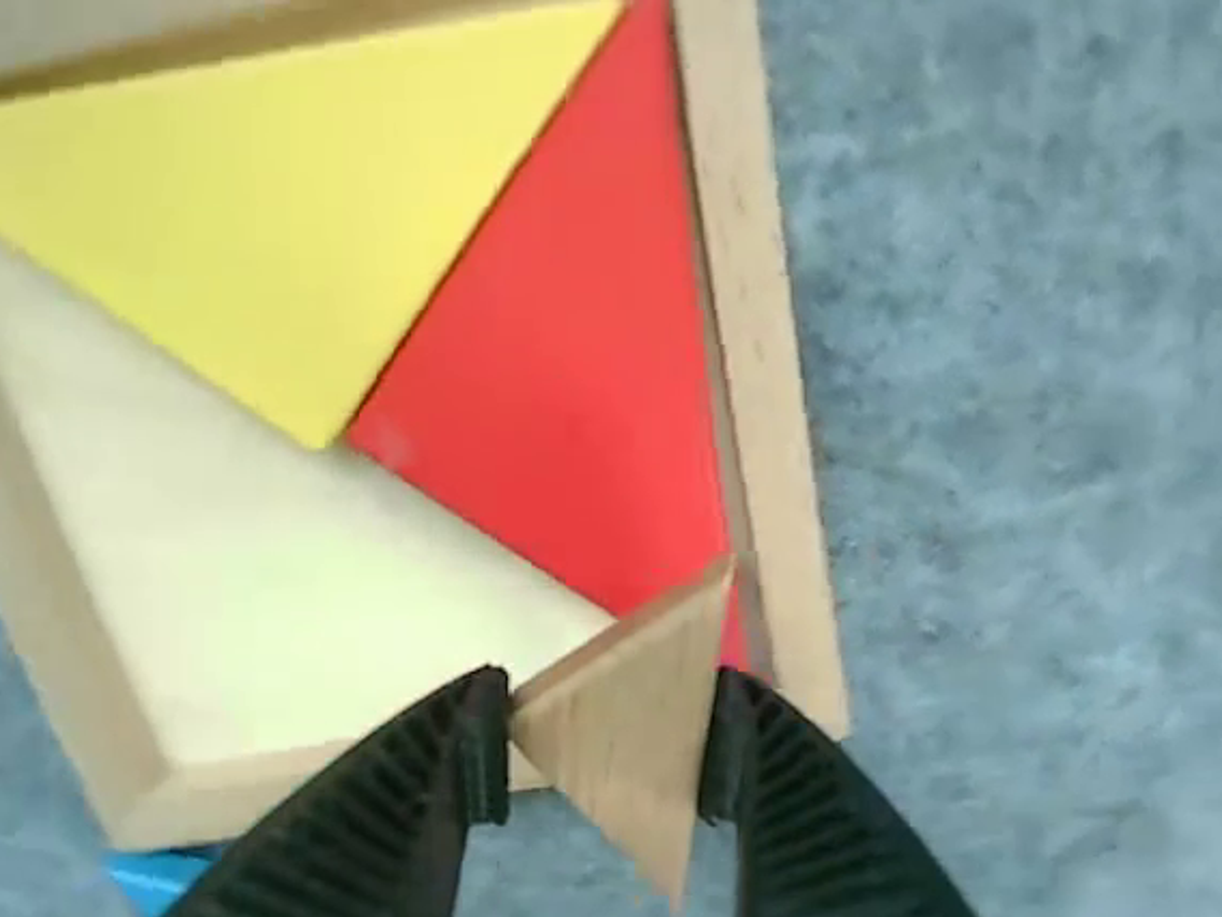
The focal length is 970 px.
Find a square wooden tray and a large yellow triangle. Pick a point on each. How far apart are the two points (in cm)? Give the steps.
Square wooden tray: pixel (756, 369), depth ~ 12.2 cm
Large yellow triangle: pixel (263, 203), depth ~ 12.0 cm
Gap in the image plane ~ 6.4 cm
Depth gap = 12.2 - 12.0 = 0.2 cm
Distance = sqrt(gap in the image plane**2 + depth gap**2) = sqrt(6.4**2 + 0.2**2) = 6.4 cm
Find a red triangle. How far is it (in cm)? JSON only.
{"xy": [545, 399], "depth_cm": 12.5}
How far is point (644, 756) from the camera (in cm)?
11.1
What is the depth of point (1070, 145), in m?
0.118
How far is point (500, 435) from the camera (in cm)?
12.8
